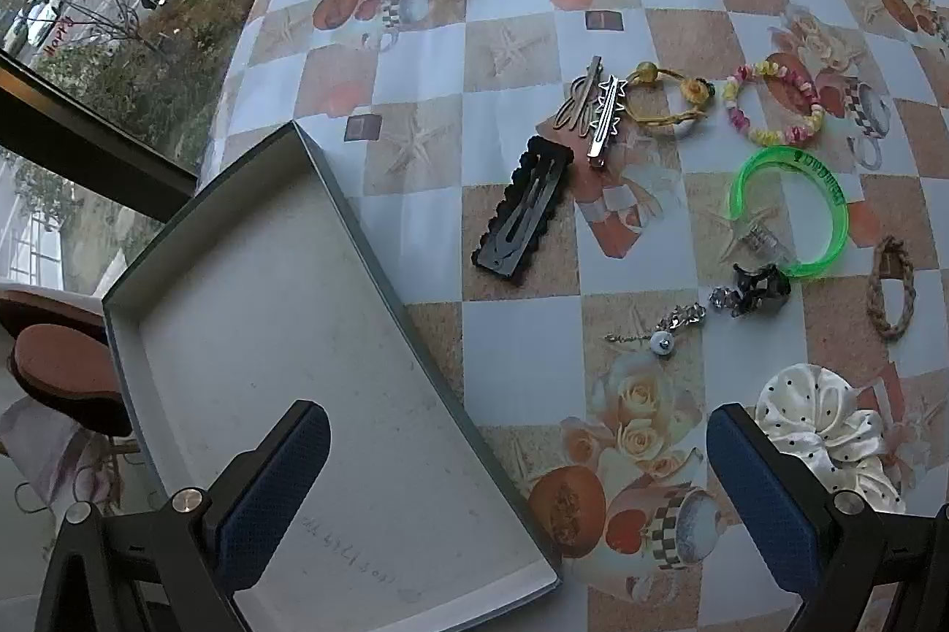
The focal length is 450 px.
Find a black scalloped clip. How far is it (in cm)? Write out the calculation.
Pixel: (529, 203)
Endpoints: (493, 273), (557, 143)
Apparent size = √((557 - 493)² + (273 - 143)²) = 145 px
Physical size ≈ 8.1 cm
Distance from the camera = focal length · physical size / apparent size = 450 · 8.1 / 145 = 25.1 cm
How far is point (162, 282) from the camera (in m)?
0.259
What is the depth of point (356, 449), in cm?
22.5
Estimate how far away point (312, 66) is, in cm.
29.1
